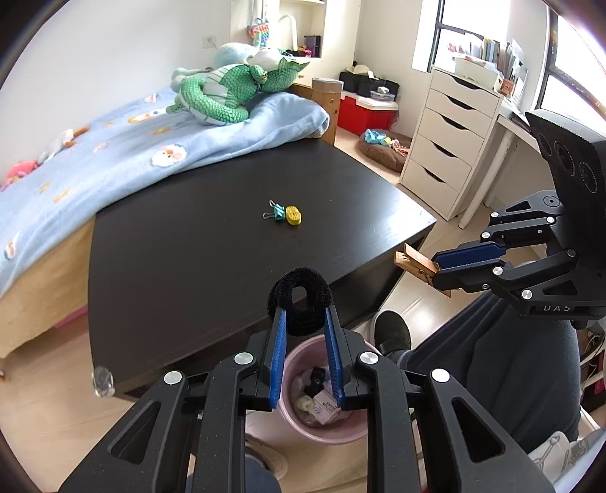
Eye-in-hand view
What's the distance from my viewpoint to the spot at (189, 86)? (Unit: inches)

about 16.7 inches

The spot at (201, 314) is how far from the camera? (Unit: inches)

about 9.7 inches

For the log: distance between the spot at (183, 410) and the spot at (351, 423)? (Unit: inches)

about 19.5 inches

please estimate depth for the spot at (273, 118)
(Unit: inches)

about 20.9 inches

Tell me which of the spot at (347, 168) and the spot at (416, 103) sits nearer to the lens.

the spot at (347, 168)

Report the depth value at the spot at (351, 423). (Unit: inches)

about 16.2 inches

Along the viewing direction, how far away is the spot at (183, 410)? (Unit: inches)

about 2.2 inches

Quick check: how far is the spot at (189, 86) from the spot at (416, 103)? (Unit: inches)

about 61.7 inches

